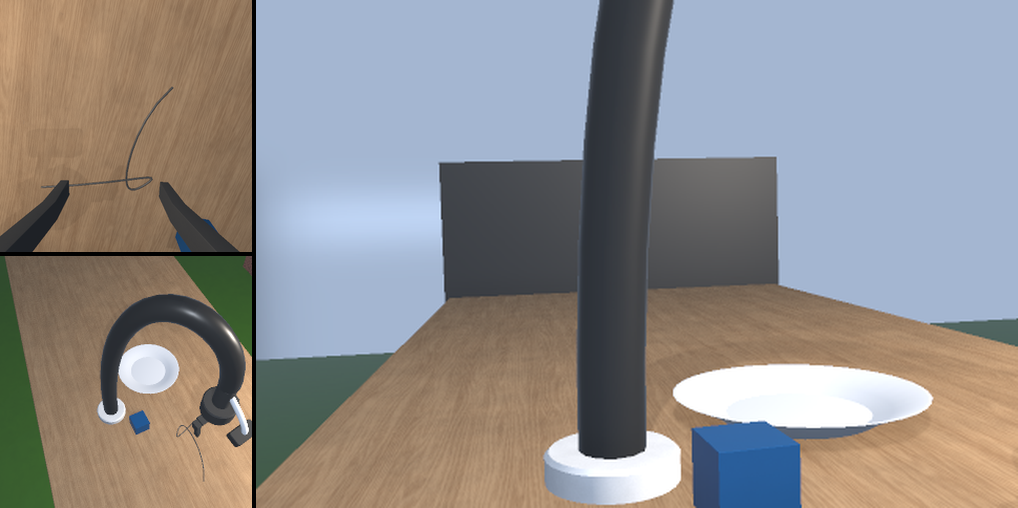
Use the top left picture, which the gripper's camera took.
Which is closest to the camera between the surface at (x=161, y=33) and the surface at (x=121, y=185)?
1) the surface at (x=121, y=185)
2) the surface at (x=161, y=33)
2
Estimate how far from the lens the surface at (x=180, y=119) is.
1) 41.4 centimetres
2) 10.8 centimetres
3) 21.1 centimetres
3
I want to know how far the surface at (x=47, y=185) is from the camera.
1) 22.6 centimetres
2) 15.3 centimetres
1
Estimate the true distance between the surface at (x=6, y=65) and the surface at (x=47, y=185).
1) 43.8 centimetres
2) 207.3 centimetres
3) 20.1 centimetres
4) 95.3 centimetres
3
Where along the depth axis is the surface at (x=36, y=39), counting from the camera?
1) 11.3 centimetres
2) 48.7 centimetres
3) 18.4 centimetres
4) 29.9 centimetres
3
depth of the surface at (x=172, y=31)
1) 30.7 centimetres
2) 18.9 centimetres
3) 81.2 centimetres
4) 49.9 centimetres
2
